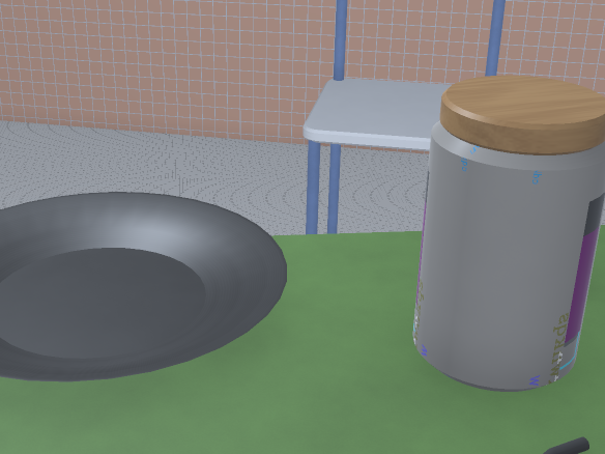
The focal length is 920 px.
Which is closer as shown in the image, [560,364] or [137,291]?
[560,364]

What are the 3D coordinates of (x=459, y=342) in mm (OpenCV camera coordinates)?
(79, 58, 469)

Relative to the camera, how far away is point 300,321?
535 millimetres

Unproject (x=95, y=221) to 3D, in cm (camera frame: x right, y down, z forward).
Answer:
(-14.1, -0.4, 61.9)

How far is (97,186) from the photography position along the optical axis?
2.894 metres

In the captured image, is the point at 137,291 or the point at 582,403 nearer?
the point at 582,403

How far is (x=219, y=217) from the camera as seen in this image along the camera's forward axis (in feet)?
2.007

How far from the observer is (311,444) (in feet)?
1.431

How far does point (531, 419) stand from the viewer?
460mm

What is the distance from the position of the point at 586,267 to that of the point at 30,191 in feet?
8.495

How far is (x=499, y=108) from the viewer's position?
435 millimetres

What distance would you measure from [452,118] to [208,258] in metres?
0.208

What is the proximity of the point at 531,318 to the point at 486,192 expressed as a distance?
7.0 centimetres

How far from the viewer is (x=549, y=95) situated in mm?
453

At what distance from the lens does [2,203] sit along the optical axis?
2.757 metres

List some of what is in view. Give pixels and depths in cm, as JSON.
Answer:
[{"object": "jar", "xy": [511, 229], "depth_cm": 43.4}, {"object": "plate", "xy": [89, 286], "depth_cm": 55.7}]

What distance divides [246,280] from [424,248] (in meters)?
0.122

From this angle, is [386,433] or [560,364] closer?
[386,433]
